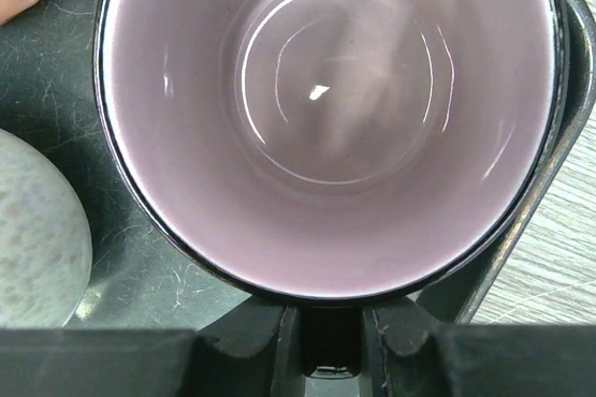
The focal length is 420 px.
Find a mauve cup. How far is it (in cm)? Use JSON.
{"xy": [330, 120], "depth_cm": 13.7}
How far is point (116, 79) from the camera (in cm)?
8.1
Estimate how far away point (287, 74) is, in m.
0.135
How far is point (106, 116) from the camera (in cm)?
8.2
